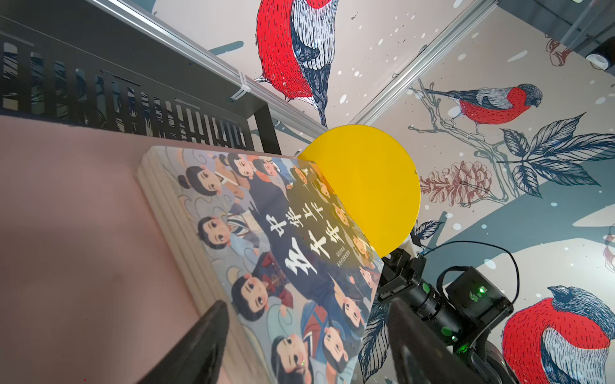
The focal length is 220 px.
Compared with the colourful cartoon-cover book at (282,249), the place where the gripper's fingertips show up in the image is lower.
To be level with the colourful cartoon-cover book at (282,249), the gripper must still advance 6.1 centimeters.
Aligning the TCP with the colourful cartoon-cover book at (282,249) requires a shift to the left.
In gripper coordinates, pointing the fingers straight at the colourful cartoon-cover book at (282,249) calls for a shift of 1.5 centimeters to the left and 2.1 centimeters down.
